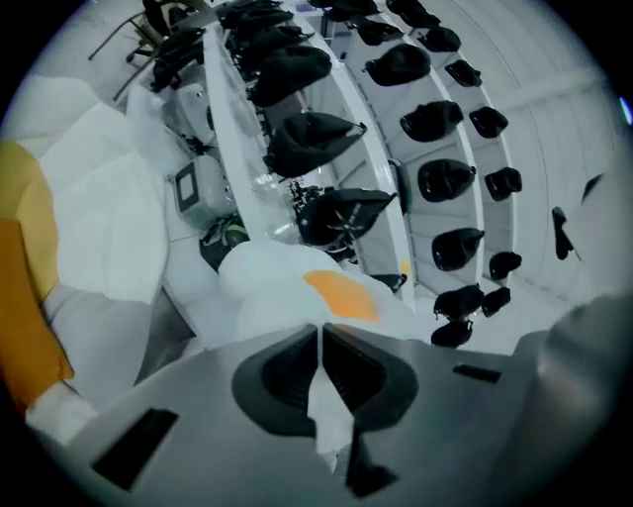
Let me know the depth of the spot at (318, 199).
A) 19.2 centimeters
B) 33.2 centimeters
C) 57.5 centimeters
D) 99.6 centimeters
B

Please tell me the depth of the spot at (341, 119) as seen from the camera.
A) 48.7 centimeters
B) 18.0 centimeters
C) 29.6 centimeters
C

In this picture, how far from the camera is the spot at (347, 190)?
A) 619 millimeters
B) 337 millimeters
B

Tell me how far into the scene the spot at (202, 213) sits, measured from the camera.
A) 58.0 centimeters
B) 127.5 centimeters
A

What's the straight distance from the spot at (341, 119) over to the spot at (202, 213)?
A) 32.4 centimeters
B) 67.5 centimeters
B

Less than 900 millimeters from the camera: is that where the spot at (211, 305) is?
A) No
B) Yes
B

